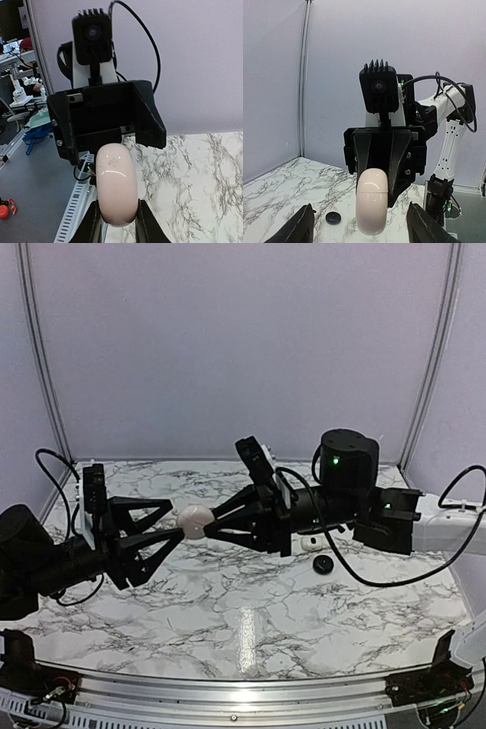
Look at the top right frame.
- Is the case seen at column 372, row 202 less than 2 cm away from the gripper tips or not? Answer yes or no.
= yes
